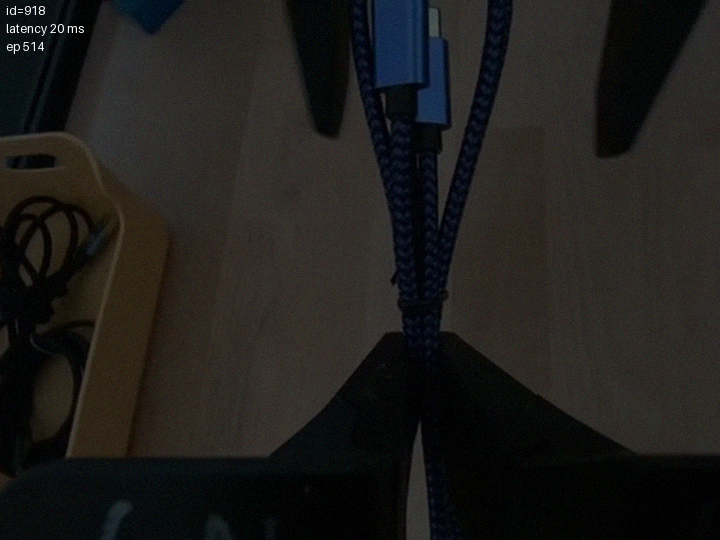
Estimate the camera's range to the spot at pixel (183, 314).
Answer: 29.6 centimetres
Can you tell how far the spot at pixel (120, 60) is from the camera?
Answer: 38.2 centimetres
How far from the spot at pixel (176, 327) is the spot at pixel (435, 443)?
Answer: 23.7 centimetres
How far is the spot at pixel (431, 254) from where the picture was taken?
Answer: 9.6 centimetres
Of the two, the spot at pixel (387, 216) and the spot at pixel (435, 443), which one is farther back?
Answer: The spot at pixel (387, 216)
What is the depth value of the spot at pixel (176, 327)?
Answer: 29.5 centimetres
